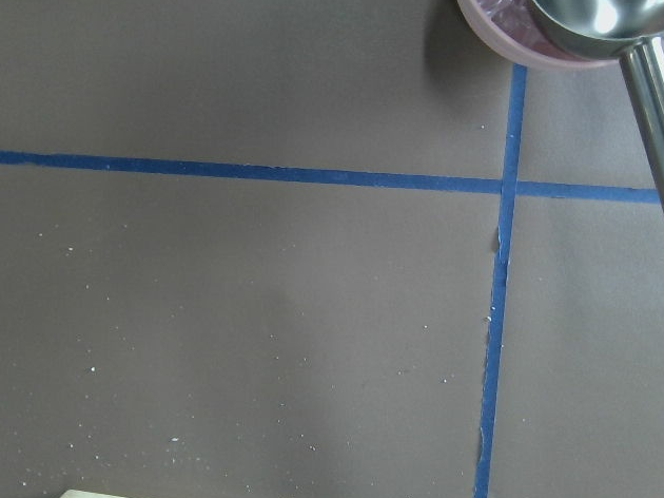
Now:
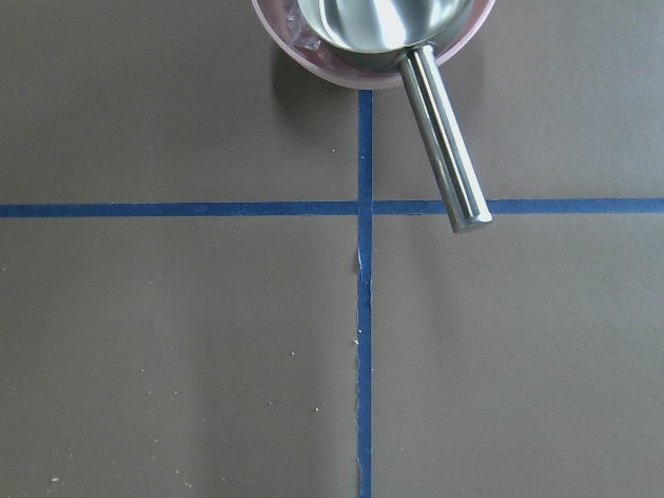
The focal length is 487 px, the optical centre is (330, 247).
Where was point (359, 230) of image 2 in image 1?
[501, 209]
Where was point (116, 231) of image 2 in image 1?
[250, 194]
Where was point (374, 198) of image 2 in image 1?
[519, 178]
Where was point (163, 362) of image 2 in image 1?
[294, 329]
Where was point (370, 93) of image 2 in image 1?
[525, 70]
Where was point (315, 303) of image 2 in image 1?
[451, 279]
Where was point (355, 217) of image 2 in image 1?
[498, 196]
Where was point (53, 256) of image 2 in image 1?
[180, 216]
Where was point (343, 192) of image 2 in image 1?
[488, 170]
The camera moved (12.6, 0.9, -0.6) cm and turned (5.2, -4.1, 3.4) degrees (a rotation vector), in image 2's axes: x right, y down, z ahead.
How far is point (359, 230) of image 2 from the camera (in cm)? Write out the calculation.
Match in image 1: (501, 209)
Lens distortion: small
Corrected for the turn = (501, 209) rotated by (-5.2, 4.1, -3.4) degrees = (539, 241)
Parallax in x = 539 - 359 = 180 px
Pixels from centre = 539 - 330 = 209 px
Depth = (focal length × move right - pixels from centre × move ahead) / parallax = (487 × 12.6 - 209 × (-0.6)) / 180 = (6136.2 - (-125.4)) / 180 = 6261.6 / 180 = 34.8 cm
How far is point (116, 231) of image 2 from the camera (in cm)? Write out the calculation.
Match in image 1: (250, 194)
Lens distortion: small
Corrected for the turn = (250, 194) rotated by (-5.2, 4.1, -3.4) degrees = (284, 242)
Parallax in x = 284 - 116 = 168 px
Pixels from centre = 284 - 330 = -46 px
Depth = (focal length × move right - pixels from centre × move ahead) / parallax = (487 × 12.6 - (-46) × (-0.6)) / 168 = (6136.2 - 27.6) / 168 = 6108.6 / 168 = 36.4 cm
